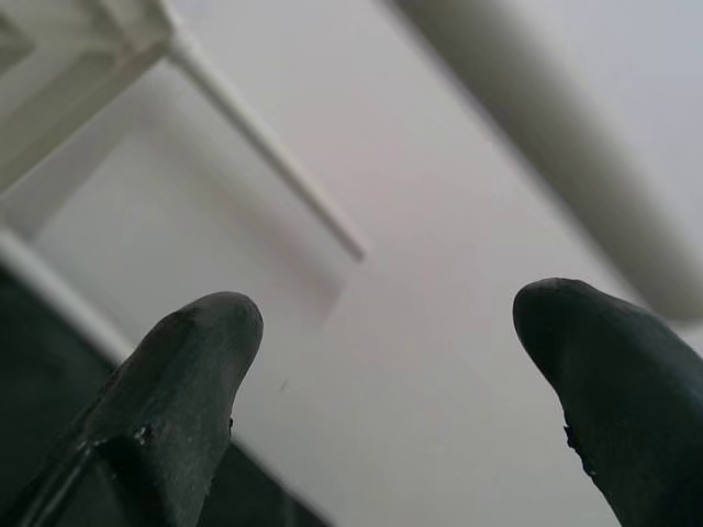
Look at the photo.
What's the depth to point (188, 315) in cm?
7.7
distance from camera to point (243, 321) in cm?
8.9
Camera distance of point (110, 445) in cm?
5.6
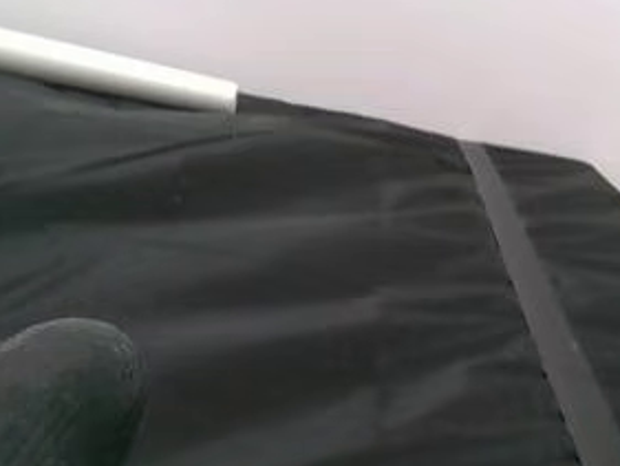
What's the depth to point (466, 188) in cm?
58.4
distance from camera to point (532, 356) in cm?
37.8
Camera distance of point (471, 352) in cm?
37.0
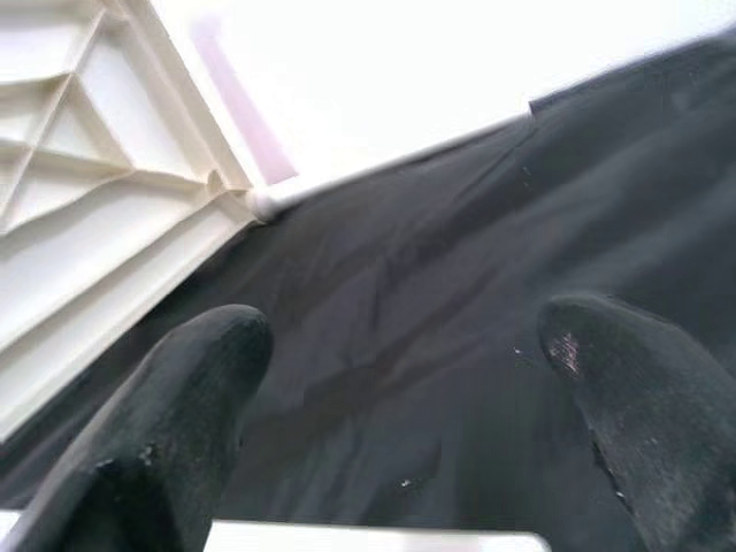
What's the depth to point (458, 83) in cm?
56.5
distance from camera to point (518, 155) in cm?
37.9
Camera distance of point (470, 135) in cm?
48.7
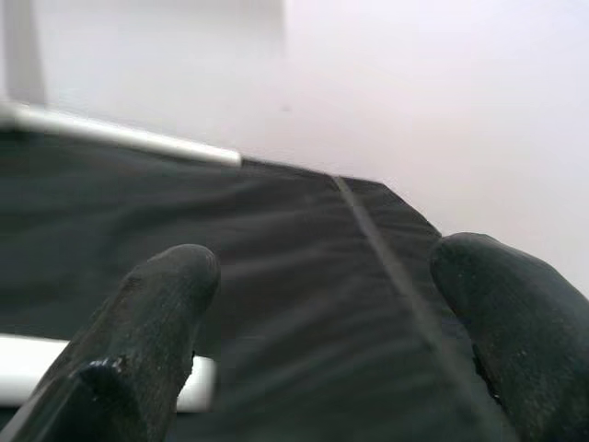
What's the depth to point (299, 317) in cm?
27.4
distance from camera to point (154, 322) in cm?
6.6
Camera distance of point (485, 299) in cm?
7.7
